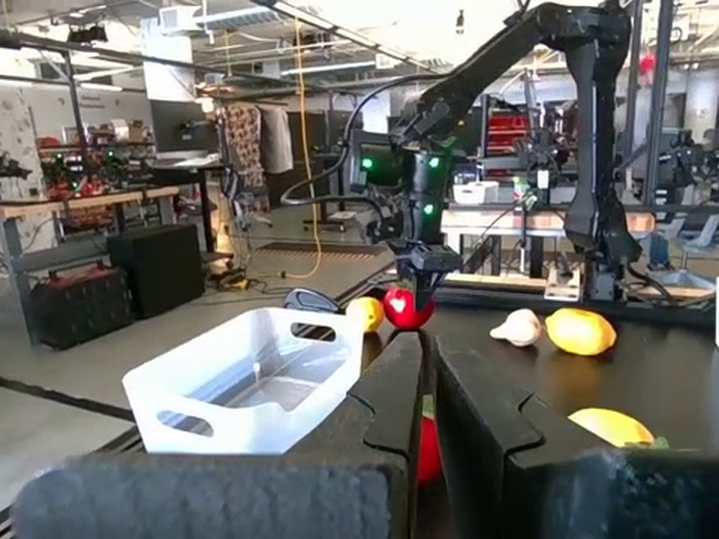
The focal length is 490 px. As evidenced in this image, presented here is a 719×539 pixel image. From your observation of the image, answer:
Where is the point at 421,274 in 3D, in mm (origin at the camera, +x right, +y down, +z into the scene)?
(79, 7, 609)

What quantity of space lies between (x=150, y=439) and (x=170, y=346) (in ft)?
9.28

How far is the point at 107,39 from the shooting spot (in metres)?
4.79

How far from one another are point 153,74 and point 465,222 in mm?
4287

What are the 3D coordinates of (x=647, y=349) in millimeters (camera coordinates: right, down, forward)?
(348, 97, 563)

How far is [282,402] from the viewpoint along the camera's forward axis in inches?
19.51

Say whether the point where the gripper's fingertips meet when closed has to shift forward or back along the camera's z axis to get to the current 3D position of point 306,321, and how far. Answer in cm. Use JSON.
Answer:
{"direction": "forward", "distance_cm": 41.4}

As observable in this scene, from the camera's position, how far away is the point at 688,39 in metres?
4.03

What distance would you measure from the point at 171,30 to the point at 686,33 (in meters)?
4.76

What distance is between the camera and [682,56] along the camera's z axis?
4095 mm

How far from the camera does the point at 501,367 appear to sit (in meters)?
0.55

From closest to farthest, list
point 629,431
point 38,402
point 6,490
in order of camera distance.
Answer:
point 629,431 → point 6,490 → point 38,402

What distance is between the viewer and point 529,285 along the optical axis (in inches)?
31.81

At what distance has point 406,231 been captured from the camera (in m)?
0.62

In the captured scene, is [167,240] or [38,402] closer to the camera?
[38,402]

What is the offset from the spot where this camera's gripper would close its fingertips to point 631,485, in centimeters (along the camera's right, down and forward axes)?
(0.4, -0.4, -7.5)

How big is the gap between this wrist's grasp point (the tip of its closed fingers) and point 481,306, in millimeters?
672

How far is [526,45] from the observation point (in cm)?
59.5

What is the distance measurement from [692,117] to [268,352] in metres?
5.00

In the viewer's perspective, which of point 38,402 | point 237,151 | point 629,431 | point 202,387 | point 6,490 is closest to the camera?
point 629,431

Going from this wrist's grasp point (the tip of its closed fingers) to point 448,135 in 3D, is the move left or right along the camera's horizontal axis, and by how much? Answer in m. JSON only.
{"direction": "right", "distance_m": 0.099}

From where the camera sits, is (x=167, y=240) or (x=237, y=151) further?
(x=237, y=151)

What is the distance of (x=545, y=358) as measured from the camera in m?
0.56

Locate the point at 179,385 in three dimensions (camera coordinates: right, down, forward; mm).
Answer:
(-162, 105, 444)

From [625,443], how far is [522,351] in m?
0.26

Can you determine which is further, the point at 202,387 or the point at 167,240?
the point at 167,240

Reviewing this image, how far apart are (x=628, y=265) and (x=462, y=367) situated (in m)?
0.69
